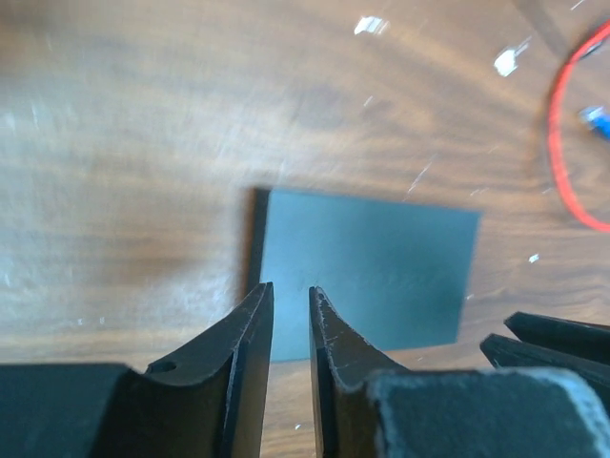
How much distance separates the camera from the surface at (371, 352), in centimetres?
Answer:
About 8 cm.
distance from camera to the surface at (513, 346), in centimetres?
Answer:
About 21 cm.
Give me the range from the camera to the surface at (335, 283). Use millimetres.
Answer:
About 221 mm.
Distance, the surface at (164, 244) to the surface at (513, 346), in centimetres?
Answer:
About 21 cm.
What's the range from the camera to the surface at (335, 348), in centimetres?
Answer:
About 9 cm.
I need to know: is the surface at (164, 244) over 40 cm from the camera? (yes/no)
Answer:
No.
